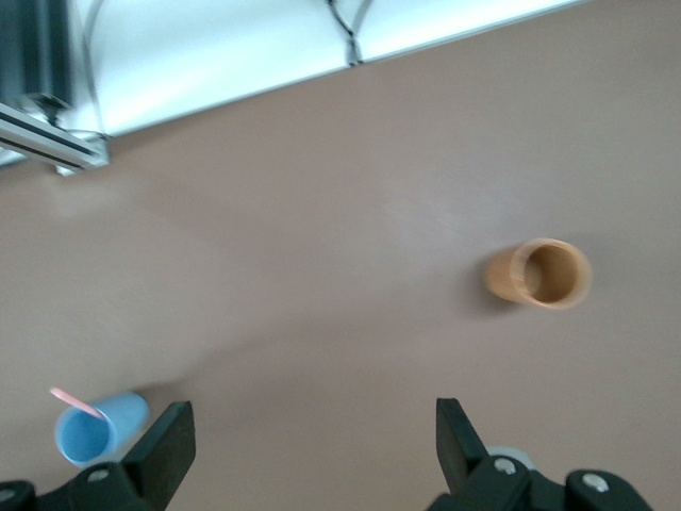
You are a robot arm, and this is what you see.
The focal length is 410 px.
### After turning the printed photo 360 degrees, which side of the blue cup at (97,432) is the wooden cup at (541,275) on, right or left?
Right.

### If I put my fingers on the right side of the blue cup at (97,432), from the camera's view, are they between the blue cup at (97,432) and the wooden cup at (541,275)?
Yes.

